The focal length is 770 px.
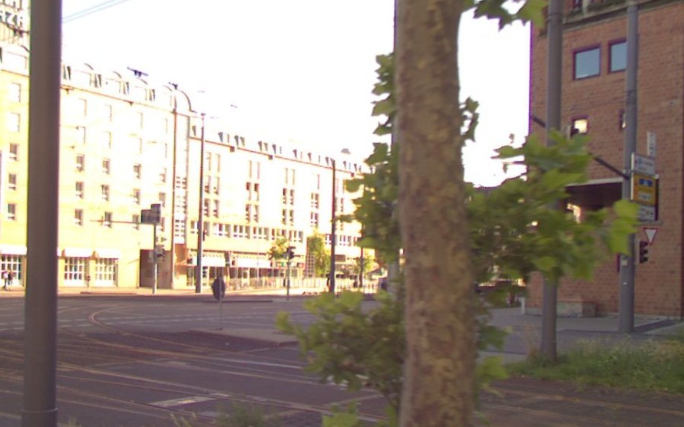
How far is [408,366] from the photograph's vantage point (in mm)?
13553

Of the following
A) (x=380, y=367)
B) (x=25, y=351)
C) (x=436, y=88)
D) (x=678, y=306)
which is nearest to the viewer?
(x=436, y=88)

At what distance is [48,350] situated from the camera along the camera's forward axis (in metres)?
14.1

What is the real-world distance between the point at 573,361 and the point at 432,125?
10826 millimetres

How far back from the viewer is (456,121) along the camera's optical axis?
132 inches

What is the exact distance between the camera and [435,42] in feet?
11.0

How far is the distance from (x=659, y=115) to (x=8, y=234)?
55.2 meters

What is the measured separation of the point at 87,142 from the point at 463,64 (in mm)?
77959

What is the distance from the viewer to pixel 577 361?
13.6m

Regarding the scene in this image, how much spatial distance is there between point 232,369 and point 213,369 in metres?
0.31

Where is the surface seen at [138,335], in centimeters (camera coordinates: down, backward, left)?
(287, -1800, 493)

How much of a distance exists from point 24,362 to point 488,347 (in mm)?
9901

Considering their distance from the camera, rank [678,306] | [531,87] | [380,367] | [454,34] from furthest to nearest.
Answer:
[531,87], [678,306], [380,367], [454,34]

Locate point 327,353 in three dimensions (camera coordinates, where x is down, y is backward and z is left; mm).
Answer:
(2681, -15078, 310)

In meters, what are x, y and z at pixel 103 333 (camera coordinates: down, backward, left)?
(2.89, -18.24, 5.90)

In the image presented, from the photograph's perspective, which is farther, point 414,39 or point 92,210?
point 92,210

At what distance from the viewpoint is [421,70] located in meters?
3.42

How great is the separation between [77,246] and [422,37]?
76.5 metres

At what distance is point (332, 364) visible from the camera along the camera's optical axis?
1339 centimetres

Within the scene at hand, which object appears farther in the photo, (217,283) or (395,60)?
(217,283)

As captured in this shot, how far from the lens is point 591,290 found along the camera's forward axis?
38.7m

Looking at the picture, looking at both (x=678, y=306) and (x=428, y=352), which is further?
(x=678, y=306)

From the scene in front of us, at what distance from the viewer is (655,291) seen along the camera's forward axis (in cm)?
3654
